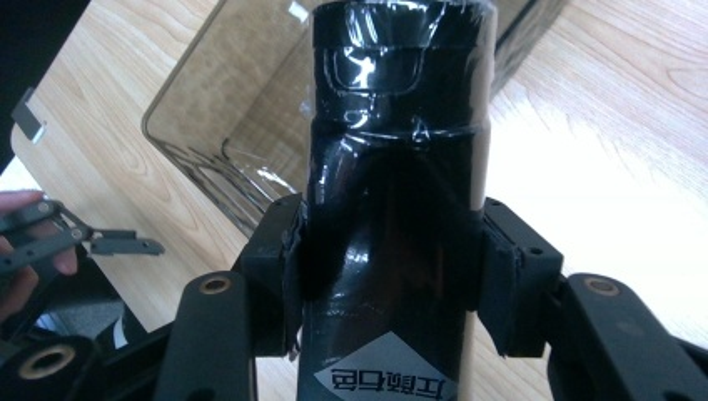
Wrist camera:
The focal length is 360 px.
For this photo, is the open basket at [226, 126] or the black bottle at [393, 167] closer to the camera? black bottle
Between the spot at pixel [423, 335] and the spot at pixel [268, 69], what's closest to the camera? spot at pixel [423, 335]
What is the depth value of the spot at pixel [353, 328]? Use millimetres. A rough figure will do. Just the number. 77
Estimate the camera's range to the spot at pixel [187, 171]. Use millimetres. A rough figure will do. Just the number. 219
